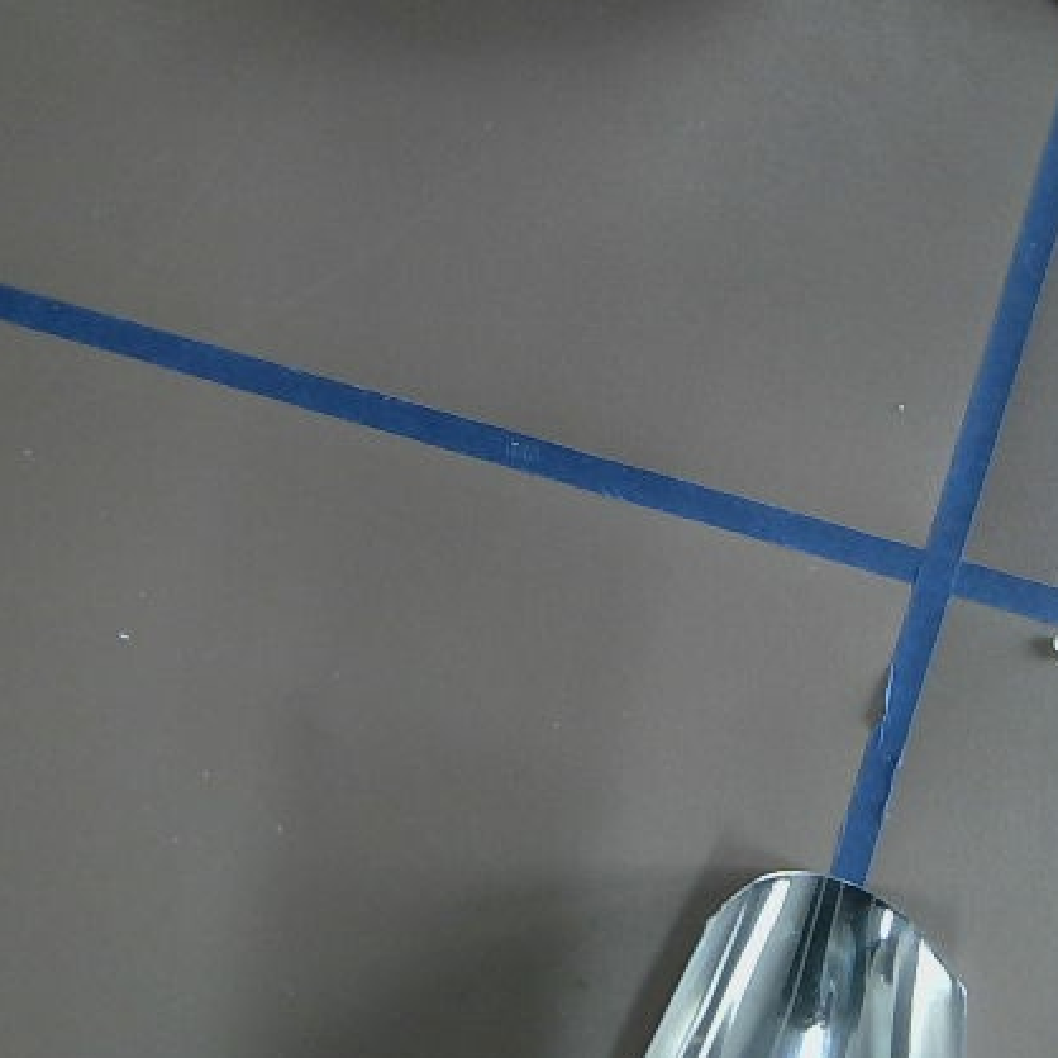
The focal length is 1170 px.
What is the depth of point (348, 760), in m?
0.332
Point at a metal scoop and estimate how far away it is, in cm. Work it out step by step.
Position in the image: (808, 1041)
Edges: (661, 1023), (963, 1023)
Apparent span = 963 − 661 = 302 px
Physical span ≈ 8.3 cm
Distance = focal length × physical span ÷ apparent span = 1170 × 8.3 ÷ 302 = 32.2 cm
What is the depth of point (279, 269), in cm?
33.5
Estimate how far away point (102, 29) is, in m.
0.337
